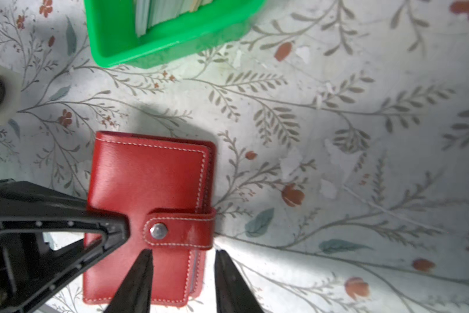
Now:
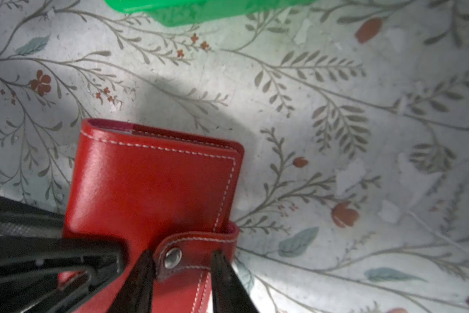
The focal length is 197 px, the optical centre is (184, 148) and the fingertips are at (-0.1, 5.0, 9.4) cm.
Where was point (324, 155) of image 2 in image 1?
[267, 147]
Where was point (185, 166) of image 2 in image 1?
[168, 159]
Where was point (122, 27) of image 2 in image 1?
[117, 73]
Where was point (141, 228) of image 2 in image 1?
[139, 206]
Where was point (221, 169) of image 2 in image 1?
[195, 160]
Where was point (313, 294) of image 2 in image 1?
[279, 270]
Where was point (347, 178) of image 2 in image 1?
[289, 164]
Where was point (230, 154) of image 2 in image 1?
[200, 148]
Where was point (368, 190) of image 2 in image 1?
[307, 172]
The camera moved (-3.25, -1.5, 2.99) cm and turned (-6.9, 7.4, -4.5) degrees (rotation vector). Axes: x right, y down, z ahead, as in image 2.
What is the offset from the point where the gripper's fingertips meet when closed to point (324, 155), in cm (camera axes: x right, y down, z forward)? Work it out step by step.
Same point in image 1: (267, 147)
Lens distortion: small
Corrected for the turn = (267, 147) rotated by (6.9, -7.4, 4.5) degrees = (240, 129)
Disparity in x = 240 − 324 = -84 px
Pixels from centre = 240 − 184 = 56 px
Depth = (focal length × move right − pixels from centre × move ahead) ÷ disparity = (197 × (-3.25) − 56 × 2.99) ÷ (-84) = (-640.25 − 167.44) ÷ (-84) = -807.69 ÷ (-84) = 9.6 cm
Right of the camera = (x − centre x) × depth ÷ focal length = (324 − 184) × 9.6 ÷ 197 = 6.8 cm
Down from the camera = (y − centre y) × depth ÷ focal length = (155 − 148) × 9.6 ÷ 197 = 0.3 cm
Offset = (right, down, depth) − fingertips = (6.8, 0.3, 9.6) − (-0.1, 5.0, 9.4) = (6.9, -4.7, 0.2) cm
Is that point where the fingertips would close? no
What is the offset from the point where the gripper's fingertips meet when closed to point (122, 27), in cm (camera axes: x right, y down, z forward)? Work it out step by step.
Same point in image 1: (117, 73)
Lens distortion: small
Corrected for the turn = (117, 73) rotated by (6.9, -7.4, 4.5) degrees = (90, 32)
Disparity in x = 90 − 122 = -32 px
Pixels from centre = 90 − 184 = -94 px
Depth = (focal length × move right − pixels from centre × move ahead) ÷ disparity = (197 × (-3.25) − (-94) × 2.99) ÷ (-32) = (-640.25 − (-281.06)) ÷ (-32) = -359.19 ÷ (-32) = 11.2 cm
Right of the camera ≈ -3.5 cm
Down from the camera ≈ -6.4 cm
Offset = (right, down, depth) − fingertips = (-3.5, -6.4, 11.2) − (-0.1, 5.0, 9.4) = (-3.4, -11.4, 1.8) cm
Is that point where the fingertips would close? no
